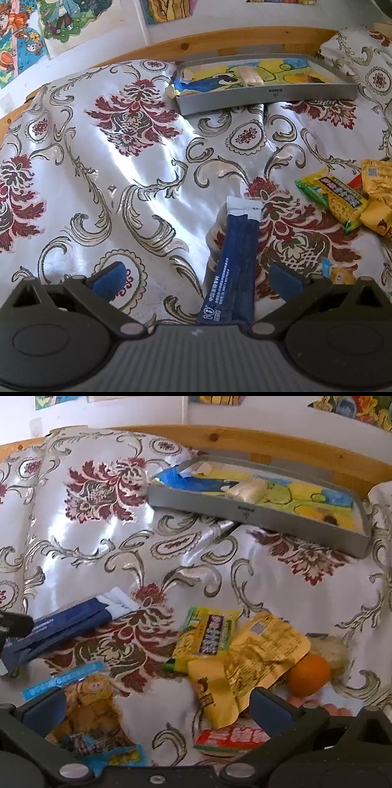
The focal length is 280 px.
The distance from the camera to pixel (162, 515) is 18.0 inches.
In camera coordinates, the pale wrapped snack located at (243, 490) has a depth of 16.9 inches.
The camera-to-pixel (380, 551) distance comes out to 12.9 inches.
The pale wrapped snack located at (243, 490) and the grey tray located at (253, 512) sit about 2.6 inches from each other.
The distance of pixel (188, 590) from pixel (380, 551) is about 10.7 inches.
